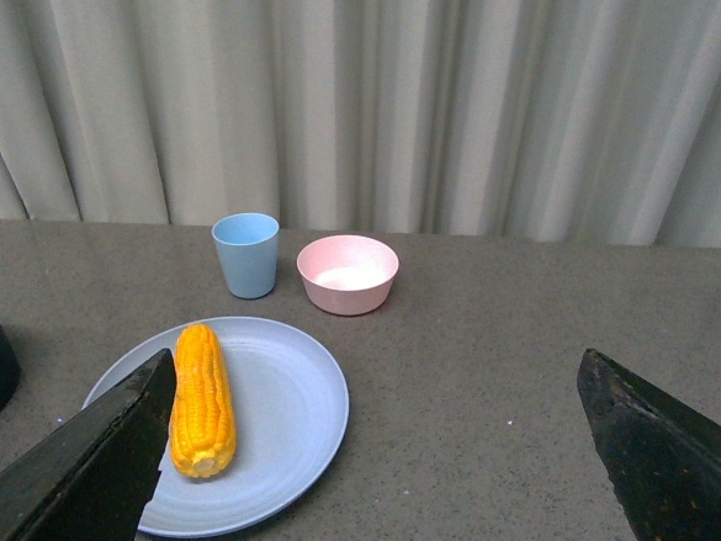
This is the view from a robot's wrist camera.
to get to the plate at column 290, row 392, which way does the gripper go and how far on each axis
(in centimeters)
4.3 left, 27.1 down and 25.1 forward
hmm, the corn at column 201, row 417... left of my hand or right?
left
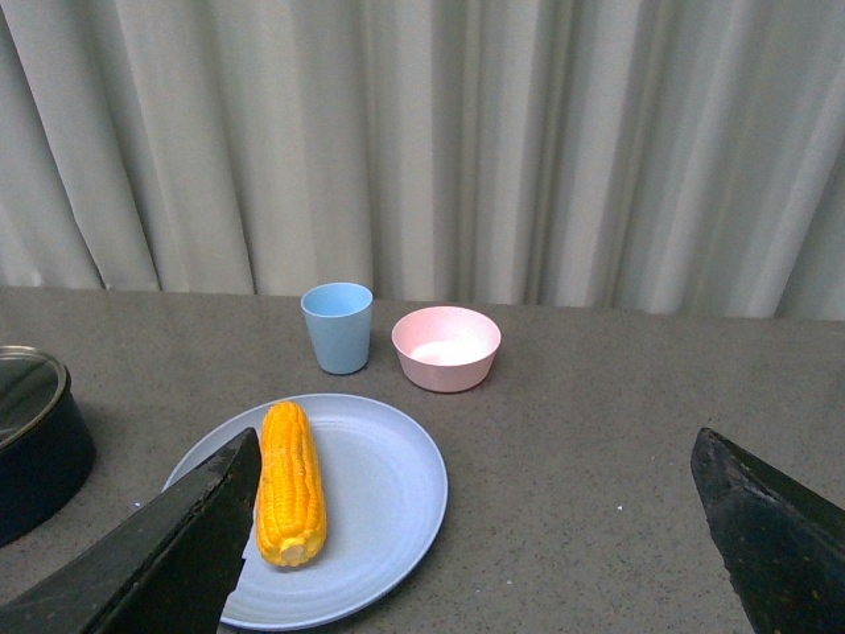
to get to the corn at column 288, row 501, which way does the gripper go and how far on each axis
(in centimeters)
10.5 left, 23.0 down and 18.6 forward
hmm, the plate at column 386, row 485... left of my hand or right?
left
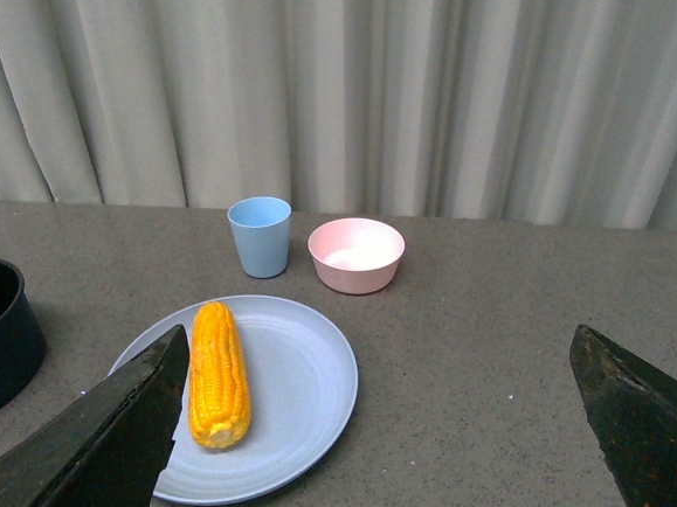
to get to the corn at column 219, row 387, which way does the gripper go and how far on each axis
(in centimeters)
10.1 left, 22.8 down and 18.7 forward
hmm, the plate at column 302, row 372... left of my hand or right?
left
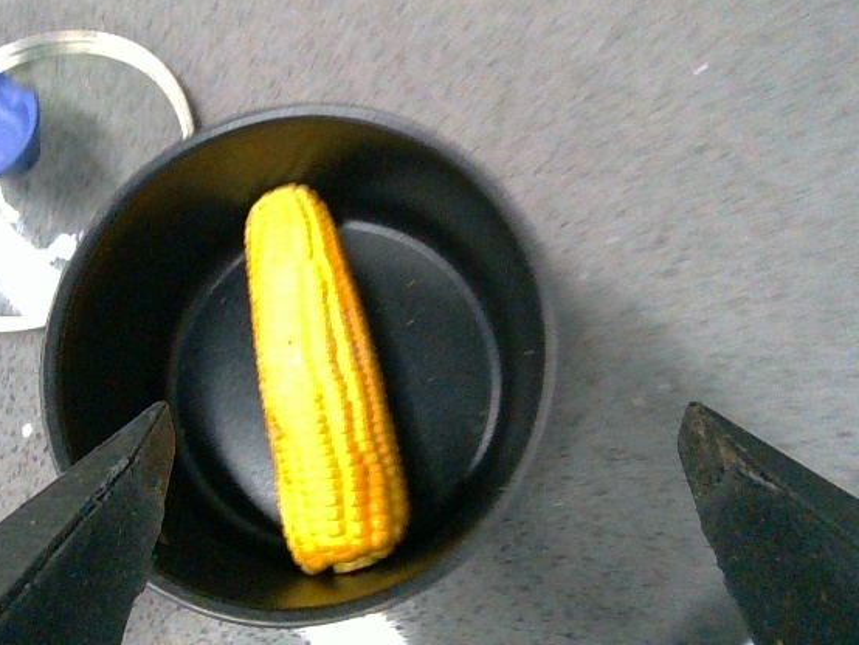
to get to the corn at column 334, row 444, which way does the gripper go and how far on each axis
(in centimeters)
1.8 left, 8.9 down and 8.3 forward
